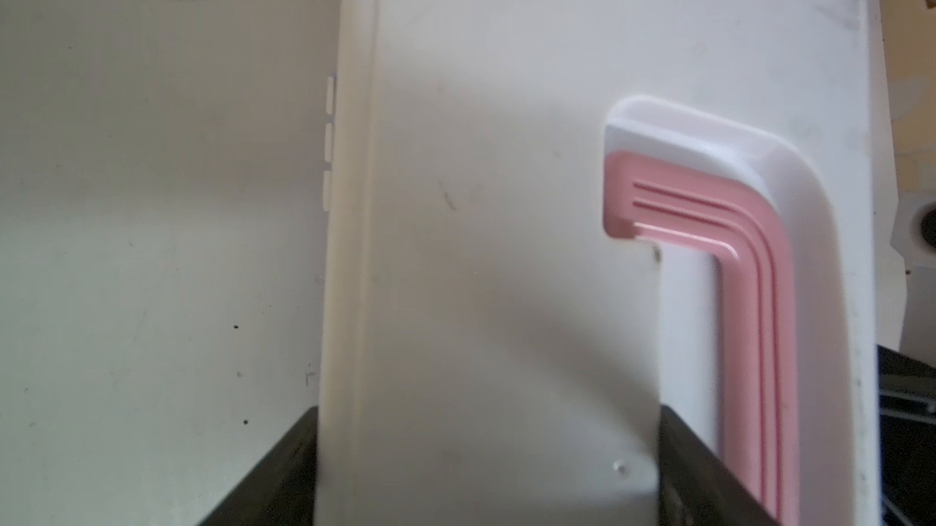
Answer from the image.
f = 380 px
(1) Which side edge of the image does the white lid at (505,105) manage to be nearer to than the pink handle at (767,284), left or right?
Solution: left
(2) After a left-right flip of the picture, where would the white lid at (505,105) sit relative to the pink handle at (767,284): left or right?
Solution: right
